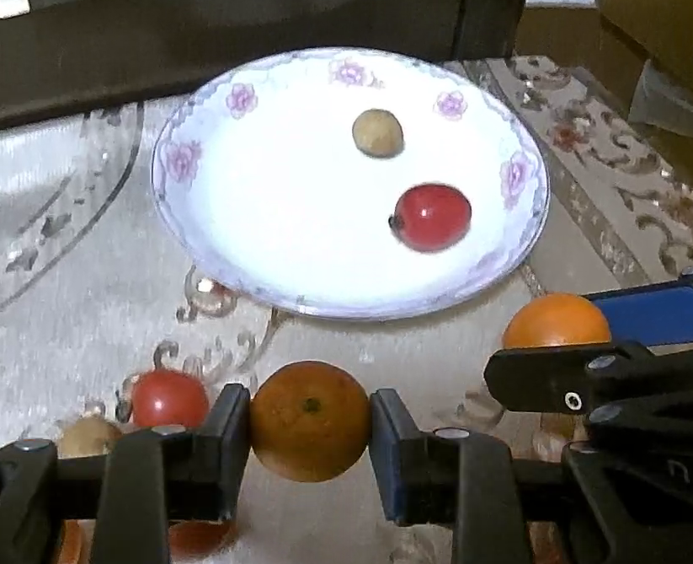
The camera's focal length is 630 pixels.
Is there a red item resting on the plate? Yes, a shiny red item is resting on the plate.
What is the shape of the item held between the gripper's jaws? The item held between the jaws is round.
What's the straight distance from the spot at (647, 261) over to the orange at (310, 421) (cm)? Reply in plain English. The direct distance between the spot at (647, 261) and the orange at (310, 421) works out to 22.6 centimetres.
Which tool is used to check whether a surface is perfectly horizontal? A spirit level
How far is the orange at (310, 421) from me, looking through this camera (cm)? Reply in plain English. In this image, the depth of the orange at (310, 421) is roughly 13.6 centimetres.
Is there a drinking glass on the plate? No, there is no drinking glass on the plate.
